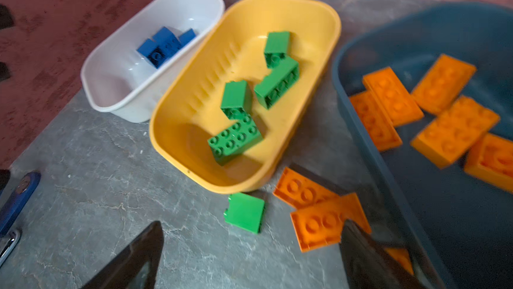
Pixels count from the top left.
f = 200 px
Is the width of the orange brick seen at (396,101) under 80 millimeters? Answer: yes
which way does the orange lego seen at (451,134) need to move to get to the green lego seen at (243,214)? left or right? Answer: left
Would you say the green lego seen at (243,214) is narrower than 70 millimeters? Answer: yes
Which way along the image's horizontal axis does the orange brick seen at (396,101) need to go to meet the green lego seen at (243,214)? Reply with left or right. Answer: left
Regarding the picture, is the green lego seen at (243,214) down or up from the orange brick seen at (396,101)? Answer: down
To reach the orange lego seen at (451,134) in this image, which way should the green lego seen at (243,214) go vertically? Answer: up
